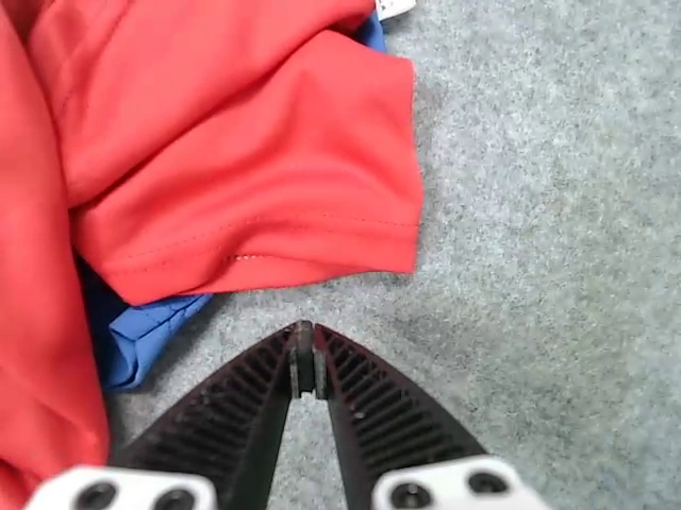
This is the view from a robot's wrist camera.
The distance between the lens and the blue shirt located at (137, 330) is 15.4 cm.
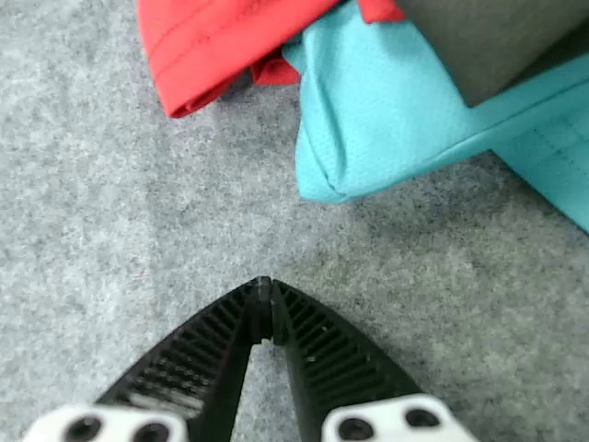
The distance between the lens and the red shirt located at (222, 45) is 10.5 cm.
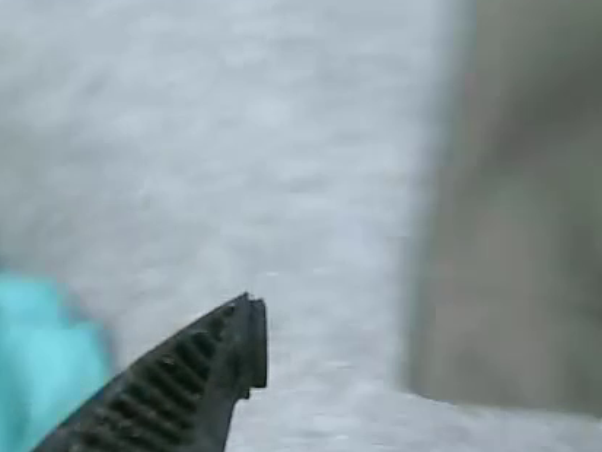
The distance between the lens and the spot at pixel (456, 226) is 24.8 cm.
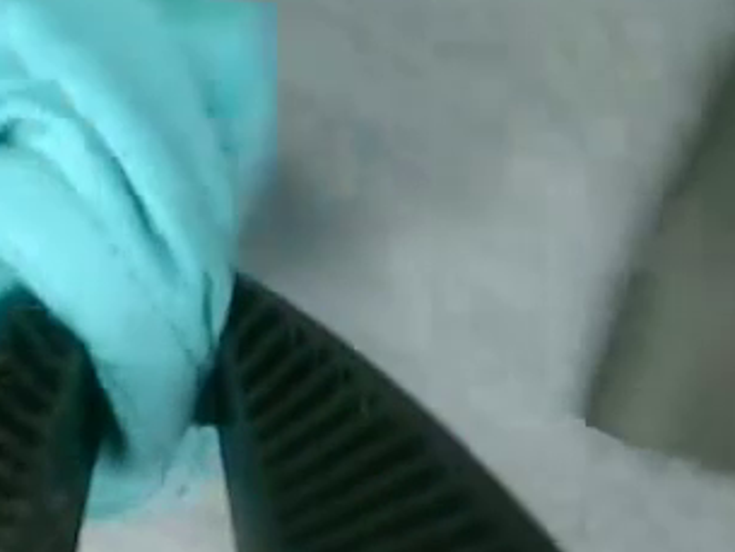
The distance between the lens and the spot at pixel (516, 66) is 23.6 cm.
